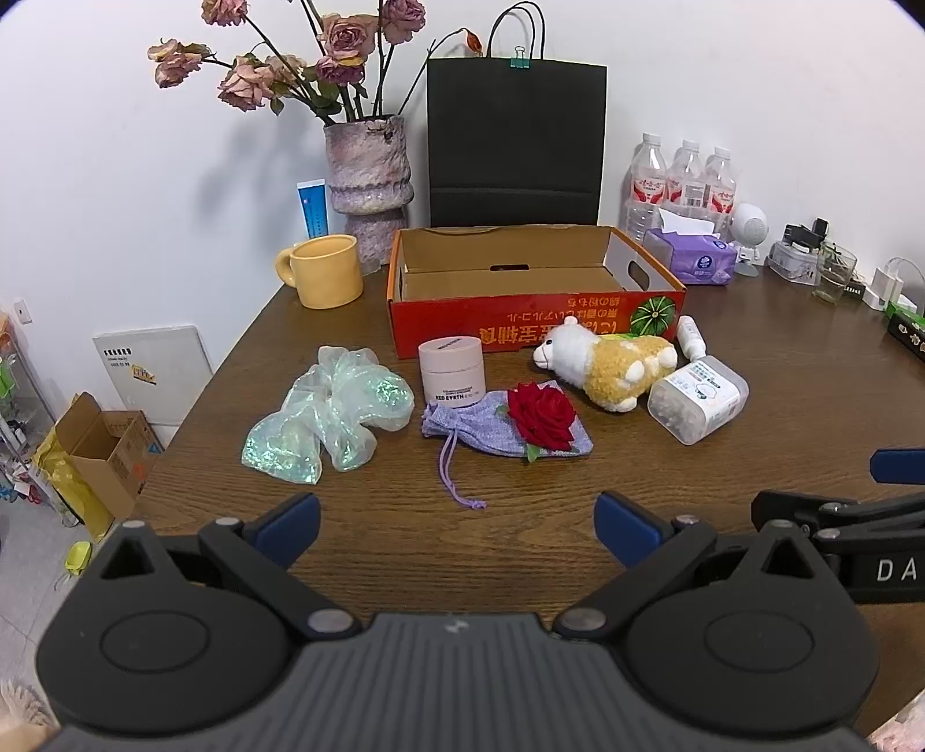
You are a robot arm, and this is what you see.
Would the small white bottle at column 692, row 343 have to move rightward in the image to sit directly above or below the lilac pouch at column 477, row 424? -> no
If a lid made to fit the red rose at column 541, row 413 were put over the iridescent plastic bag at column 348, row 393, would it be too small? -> yes
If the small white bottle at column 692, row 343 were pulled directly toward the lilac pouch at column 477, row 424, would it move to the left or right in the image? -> left
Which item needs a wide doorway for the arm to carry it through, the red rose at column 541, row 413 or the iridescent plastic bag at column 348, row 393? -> the iridescent plastic bag
